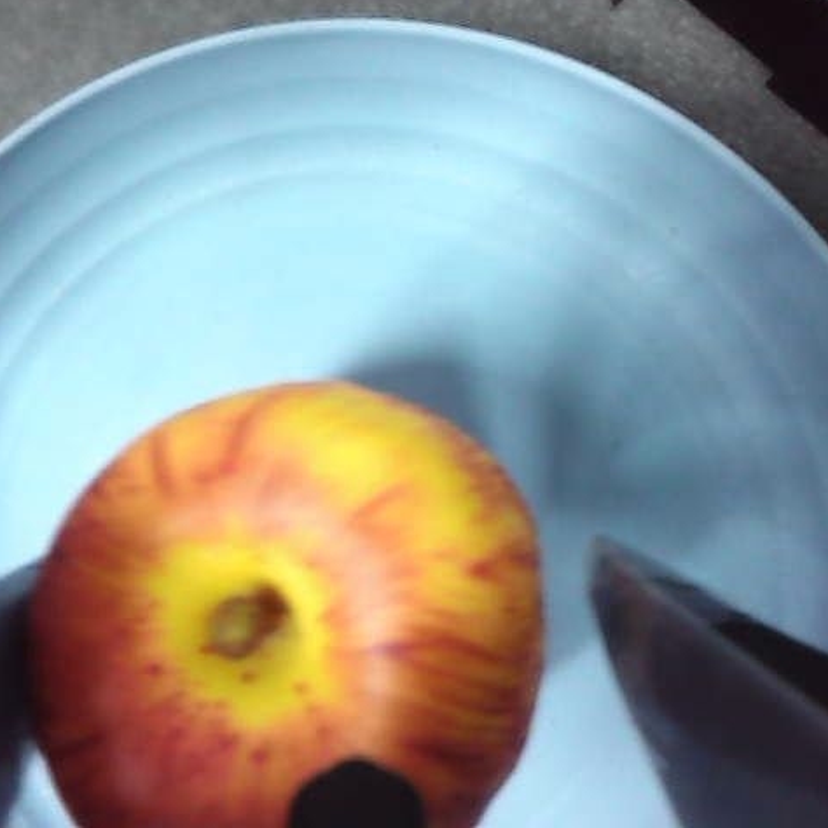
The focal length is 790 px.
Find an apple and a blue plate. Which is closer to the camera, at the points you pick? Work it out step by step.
Apple: at (289, 591), depth ≈ 8.8 cm
Blue plate: at (448, 217), depth ≈ 15.1 cm
Depths: 8.8 < 15.1
Answer: apple
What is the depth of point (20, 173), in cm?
13.9
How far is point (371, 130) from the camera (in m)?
0.143
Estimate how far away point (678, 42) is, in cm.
14.6
